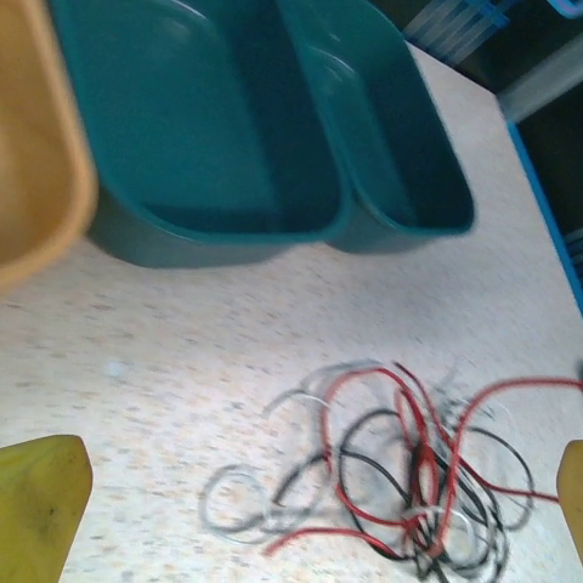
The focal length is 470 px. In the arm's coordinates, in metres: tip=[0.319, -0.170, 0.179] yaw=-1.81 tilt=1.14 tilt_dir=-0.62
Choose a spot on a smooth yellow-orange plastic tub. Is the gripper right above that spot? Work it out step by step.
Smooth yellow-orange plastic tub: at (17, 160)
Where the gripper would land: (79, 515)
Gap right in the picture ≈ -0.074 m
Gap up in the picture ≈ 0.154 m
Picture right, in the arm's axes = (cos(yaw), sin(yaw)) = (cos(-1.81), sin(-1.81)) = (-0.237, -0.972)
Picture up, in the arm's axes = (-sin(yaw), cos(yaw)) = (0.972, -0.237)
Move = gap right × picture right + gap up × picture up = -0.074 × (-0.237, -0.972) + 0.154 × (0.972, -0.237) = (0.167, 0.035) m
Target = tip + move = (0.319, -0.170) + (0.167, 0.035) = (0.486, -0.135) m
Distance to move = √(0.167² + 0.035²) = 0.171 m
Lined up (within 0.02 m)? 0.171 ≥ 0.02, so no
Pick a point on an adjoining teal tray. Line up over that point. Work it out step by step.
Adjoining teal tray: at (216, 167)
Where the gripper would land: (79, 515)
Gap right in the picture ≈ 0.032 m
Gap up in the picture ≈ 0.222 m
Picture right, in the arm's axes = (cos(yaw), sin(yaw)) = (cos(-1.81), sin(-1.81)) = (-0.237, -0.972)
Picture up, in the arm's axes = (-sin(yaw), cos(yaw)) = (0.972, -0.237)
Move = gap right × picture right + gap up × picture up = 0.032 × (-0.237, -0.972) + 0.222 × (0.972, -0.237) = (0.208, -0.084) m
Target = tip + move = (0.319, -0.170) + (0.208, -0.084) = (0.527, -0.254) m
Distance to move = √(0.208² + (-0.084)²) = 0.224 m
Already lined up (within 0.02 m)? 0.224 ≥ 0.02, so no
